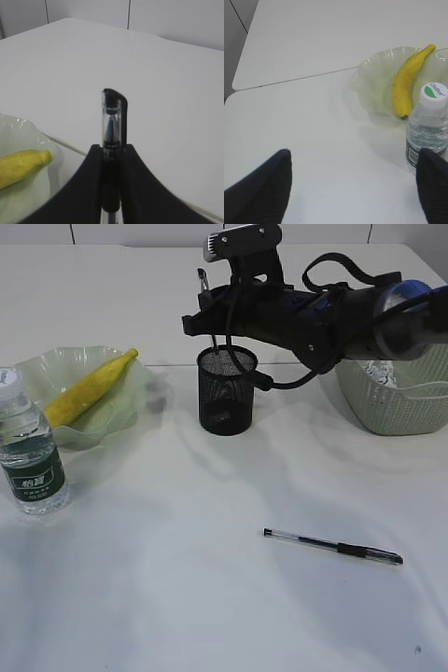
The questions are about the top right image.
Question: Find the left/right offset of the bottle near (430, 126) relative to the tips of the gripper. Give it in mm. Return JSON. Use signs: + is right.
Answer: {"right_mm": 102}

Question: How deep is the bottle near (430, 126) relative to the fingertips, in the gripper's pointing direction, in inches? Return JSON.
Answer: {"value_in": 6.7}

